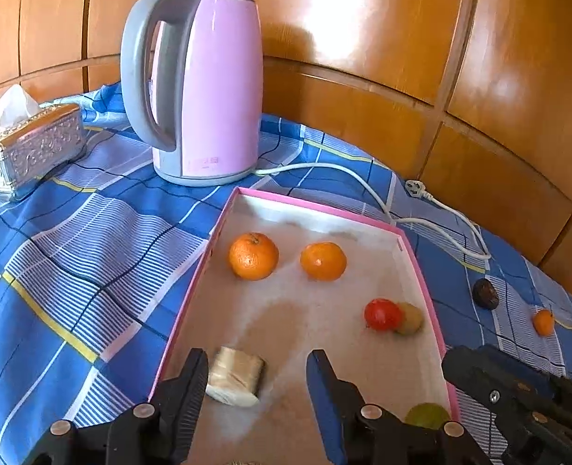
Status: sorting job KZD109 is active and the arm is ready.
Depth check: which is nearer the camera, the pink kettle at x=202, y=86 or the pink-rimmed tray at x=188, y=310? -> The pink-rimmed tray.
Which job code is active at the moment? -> The active sorting job is KZD109.
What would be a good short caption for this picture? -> Gripper over a tray of produce
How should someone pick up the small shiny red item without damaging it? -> Grip it gently around its sides so it doesn't get squashed.
Which sits further from the lens, the silver tissue box at x=29, y=152 or the red tomato at x=383, y=314? -> The silver tissue box.
If you stretched a string from the pink-rimmed tray at x=188, y=310 straight to the beige block at x=236, y=375, how long would it be, in m? -> Approx. 0.055 metres.
is the beige block at x=236, y=375 more distant from the lens than the point at x=397, y=442
(Y/N) -> Y.
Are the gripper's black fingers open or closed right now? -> Open
